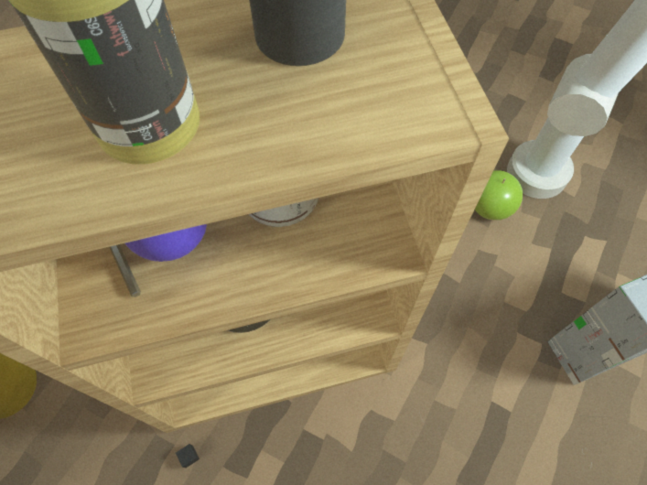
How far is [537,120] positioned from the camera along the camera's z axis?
91.4 cm

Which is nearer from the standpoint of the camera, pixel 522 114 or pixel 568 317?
pixel 568 317

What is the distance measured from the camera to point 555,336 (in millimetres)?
712

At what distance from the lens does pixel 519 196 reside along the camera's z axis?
77.9 cm

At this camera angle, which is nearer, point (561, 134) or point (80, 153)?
point (80, 153)

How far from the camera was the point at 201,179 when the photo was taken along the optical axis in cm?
26.1

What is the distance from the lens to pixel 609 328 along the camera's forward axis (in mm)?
597

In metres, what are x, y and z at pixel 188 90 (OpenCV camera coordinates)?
(-0.066, -0.074, 0.256)

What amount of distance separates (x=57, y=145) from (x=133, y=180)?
0.048 metres

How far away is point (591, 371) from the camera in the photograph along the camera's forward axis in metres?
0.661

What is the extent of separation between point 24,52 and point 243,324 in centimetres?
23.2

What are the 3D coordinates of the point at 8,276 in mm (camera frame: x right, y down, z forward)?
(-203, 22, 340)

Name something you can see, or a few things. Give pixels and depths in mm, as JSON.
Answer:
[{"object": "box", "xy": [623, 325], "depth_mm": 572}, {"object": "block", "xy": [187, 456], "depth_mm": 658}]

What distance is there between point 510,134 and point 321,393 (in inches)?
21.14

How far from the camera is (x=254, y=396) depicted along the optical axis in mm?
694

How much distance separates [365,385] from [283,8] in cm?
55.4

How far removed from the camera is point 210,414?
0.685 m
